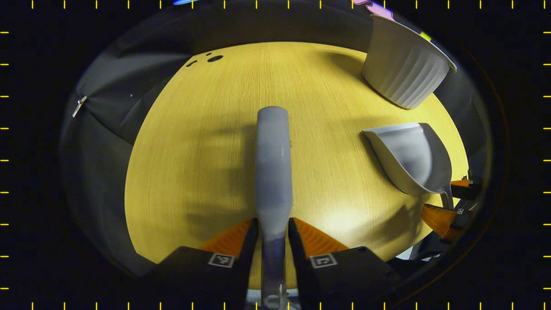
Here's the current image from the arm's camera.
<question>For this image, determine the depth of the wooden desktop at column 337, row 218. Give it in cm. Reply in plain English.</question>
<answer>15.1 centimetres from the camera.</answer>
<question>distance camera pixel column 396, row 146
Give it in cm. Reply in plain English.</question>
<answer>Roughly 17.8 centimetres.</answer>
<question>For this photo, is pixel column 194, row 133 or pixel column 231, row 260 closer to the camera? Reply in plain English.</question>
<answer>pixel column 231, row 260</answer>
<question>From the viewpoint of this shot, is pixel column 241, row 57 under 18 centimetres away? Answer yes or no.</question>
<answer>No.</answer>
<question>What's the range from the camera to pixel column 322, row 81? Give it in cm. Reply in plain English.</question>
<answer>That's 25.1 centimetres.</answer>
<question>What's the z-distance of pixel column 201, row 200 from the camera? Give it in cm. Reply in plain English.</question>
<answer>Estimated at 16.3 centimetres.</answer>
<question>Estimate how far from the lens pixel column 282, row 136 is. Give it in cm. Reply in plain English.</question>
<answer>About 14.3 centimetres from the camera.</answer>
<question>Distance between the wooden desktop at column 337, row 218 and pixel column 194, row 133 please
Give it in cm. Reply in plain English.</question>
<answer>Roughly 25.1 centimetres in a straight line.</answer>
